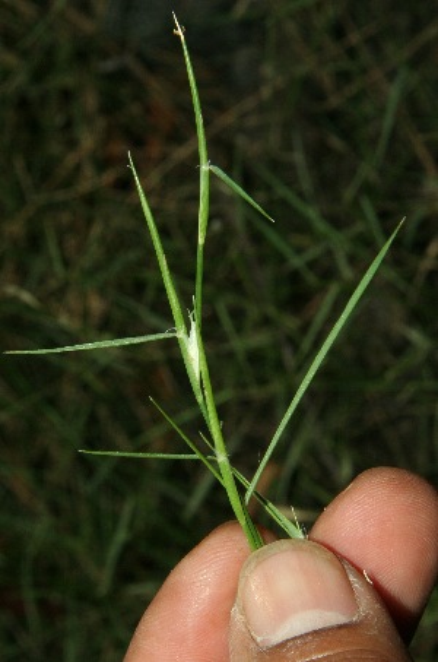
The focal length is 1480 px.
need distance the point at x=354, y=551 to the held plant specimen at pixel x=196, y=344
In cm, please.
9 cm.
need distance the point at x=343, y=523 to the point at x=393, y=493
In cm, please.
1 cm.
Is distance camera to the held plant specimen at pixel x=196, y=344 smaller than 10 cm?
Nope.
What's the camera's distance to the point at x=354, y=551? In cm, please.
27 cm.
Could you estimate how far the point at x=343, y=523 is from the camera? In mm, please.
268 mm.
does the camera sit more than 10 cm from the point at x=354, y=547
Yep.
